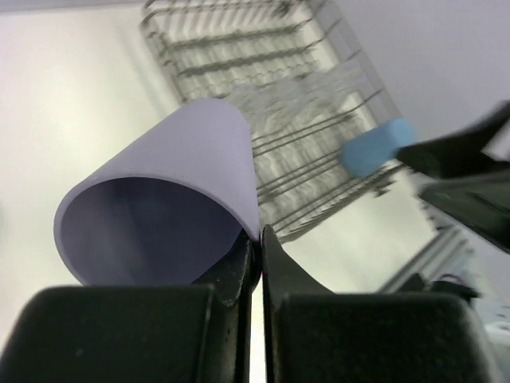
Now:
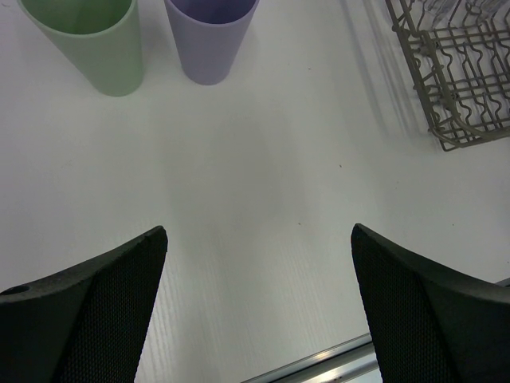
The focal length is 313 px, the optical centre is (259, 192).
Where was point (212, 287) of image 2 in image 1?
out of view
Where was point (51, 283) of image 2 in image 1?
on the gripper
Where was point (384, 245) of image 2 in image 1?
on the gripper
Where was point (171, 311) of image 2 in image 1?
out of view
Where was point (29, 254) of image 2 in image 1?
out of view
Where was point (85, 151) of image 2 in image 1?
out of view
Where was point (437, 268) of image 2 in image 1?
on the gripper
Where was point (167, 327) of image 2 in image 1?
out of view
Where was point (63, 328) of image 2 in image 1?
on the gripper
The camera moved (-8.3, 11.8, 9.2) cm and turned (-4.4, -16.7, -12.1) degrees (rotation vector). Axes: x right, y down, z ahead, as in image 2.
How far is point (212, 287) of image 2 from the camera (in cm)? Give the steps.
In image 1: out of view, so can't triangulate
Depth by eye ≈ 34.8 cm
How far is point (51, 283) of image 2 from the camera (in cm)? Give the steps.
In image 1: it moves with the camera, so can't triangulate
Depth by eye ≈ 8.2 cm
